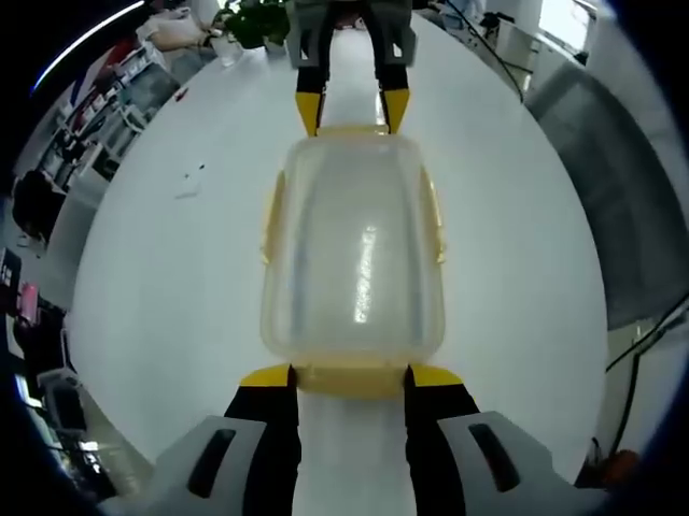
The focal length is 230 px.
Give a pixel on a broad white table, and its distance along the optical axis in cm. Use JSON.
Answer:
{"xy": [162, 280], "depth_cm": 23.3}

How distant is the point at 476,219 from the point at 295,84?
424 millimetres

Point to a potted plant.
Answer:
[256,18]

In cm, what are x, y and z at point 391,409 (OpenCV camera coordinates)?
(3.5, 12.7, 16.0)

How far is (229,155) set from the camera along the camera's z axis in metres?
0.294

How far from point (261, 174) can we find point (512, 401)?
384 millimetres

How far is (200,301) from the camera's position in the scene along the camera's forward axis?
0.706ft

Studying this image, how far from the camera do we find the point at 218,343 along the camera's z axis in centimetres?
19.7

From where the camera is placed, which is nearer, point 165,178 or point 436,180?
point 436,180

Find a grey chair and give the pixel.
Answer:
[624, 183]

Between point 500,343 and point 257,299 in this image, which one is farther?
point 257,299

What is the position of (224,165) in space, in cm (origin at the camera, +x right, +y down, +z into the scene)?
(-19.0, -14.2, 28.7)

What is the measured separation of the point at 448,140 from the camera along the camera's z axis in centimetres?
25.2

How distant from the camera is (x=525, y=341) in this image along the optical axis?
6.35 inches

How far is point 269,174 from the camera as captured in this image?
0.863ft

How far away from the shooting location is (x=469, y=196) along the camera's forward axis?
0.220m

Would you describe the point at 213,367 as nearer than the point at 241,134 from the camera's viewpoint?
Yes

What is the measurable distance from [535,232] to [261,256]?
305 millimetres

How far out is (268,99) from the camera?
34.5cm

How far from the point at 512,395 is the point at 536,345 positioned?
0.177ft
